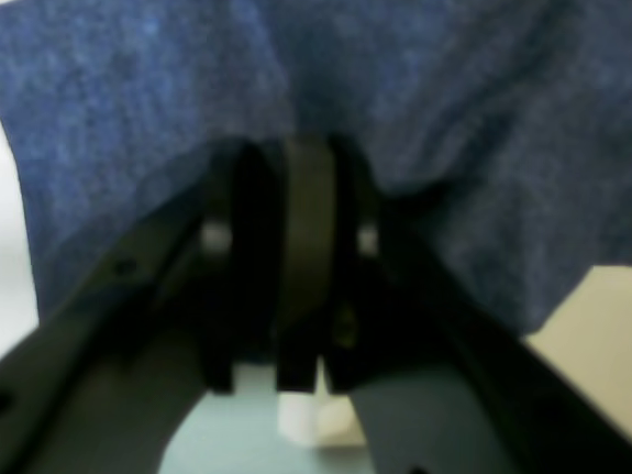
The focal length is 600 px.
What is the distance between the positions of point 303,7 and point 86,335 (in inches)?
2.96

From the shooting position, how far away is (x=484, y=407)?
0.215ft

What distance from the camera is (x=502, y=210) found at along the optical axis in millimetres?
127

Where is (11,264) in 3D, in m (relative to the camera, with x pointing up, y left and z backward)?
(-0.006, 0.063, -0.122)

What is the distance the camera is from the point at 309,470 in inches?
5.73

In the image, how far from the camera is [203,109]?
112 mm

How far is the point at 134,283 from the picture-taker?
82 mm

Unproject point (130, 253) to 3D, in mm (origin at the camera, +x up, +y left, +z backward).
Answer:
(-2, 28, -88)

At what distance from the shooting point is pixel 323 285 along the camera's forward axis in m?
0.095

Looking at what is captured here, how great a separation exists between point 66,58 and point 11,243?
0.130 feet

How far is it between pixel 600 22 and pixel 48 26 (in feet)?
0.375

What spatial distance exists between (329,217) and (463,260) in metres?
0.045

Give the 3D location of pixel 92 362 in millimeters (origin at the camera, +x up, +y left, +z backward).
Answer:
(-14, 26, -68)

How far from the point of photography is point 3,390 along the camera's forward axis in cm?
6.3

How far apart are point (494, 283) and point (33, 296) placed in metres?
0.097

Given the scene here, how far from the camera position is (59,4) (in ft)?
0.354

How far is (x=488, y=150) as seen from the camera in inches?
4.93
